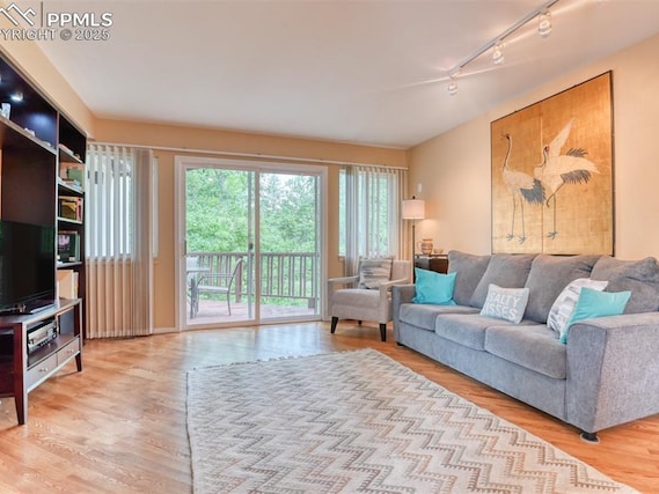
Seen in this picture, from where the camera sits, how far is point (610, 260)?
2496mm

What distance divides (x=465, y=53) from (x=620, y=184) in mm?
1470

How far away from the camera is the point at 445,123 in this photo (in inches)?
167

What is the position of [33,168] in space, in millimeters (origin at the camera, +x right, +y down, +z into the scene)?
(-2274, -605, 2924)

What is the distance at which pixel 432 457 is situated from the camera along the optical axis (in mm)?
1749

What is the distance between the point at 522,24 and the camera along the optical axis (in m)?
2.31

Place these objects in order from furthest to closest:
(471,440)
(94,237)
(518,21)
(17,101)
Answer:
(94,237), (17,101), (518,21), (471,440)

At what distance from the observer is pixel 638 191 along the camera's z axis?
100 inches

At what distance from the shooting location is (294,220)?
4.97 meters

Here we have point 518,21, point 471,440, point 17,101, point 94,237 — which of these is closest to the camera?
point 471,440

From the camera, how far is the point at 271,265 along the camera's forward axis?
16.2 ft

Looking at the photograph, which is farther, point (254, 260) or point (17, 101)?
point (254, 260)

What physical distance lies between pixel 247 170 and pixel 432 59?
8.74 ft

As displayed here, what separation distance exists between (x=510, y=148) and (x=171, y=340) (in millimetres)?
3956

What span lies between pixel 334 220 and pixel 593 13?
3.39m

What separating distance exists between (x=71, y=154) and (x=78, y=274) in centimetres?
115

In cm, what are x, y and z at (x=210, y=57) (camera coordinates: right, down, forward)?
(-88, -140, 277)

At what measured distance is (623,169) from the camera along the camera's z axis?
2634 millimetres

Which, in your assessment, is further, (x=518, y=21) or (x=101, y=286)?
(x=101, y=286)

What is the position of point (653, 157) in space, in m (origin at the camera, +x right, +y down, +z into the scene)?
(2.18, -0.60, 2.46)

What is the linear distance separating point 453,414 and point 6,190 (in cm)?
355

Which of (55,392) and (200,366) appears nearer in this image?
(55,392)

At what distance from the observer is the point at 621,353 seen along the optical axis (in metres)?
1.88
